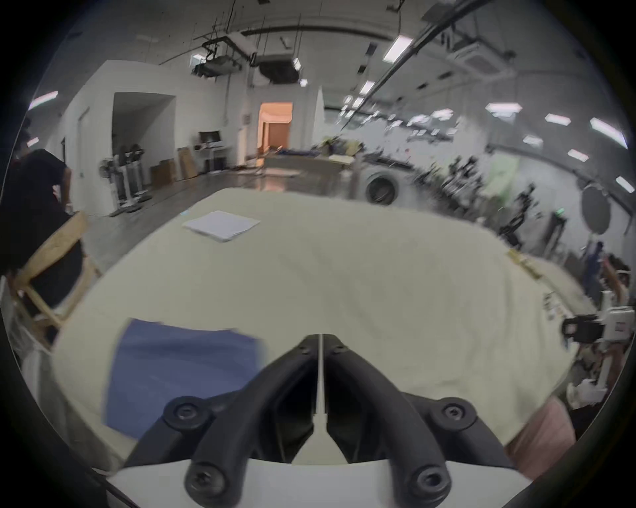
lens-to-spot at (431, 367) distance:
0.251 meters.
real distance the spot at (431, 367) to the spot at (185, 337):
0.406 meters.
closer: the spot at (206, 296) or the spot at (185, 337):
The spot at (185, 337).
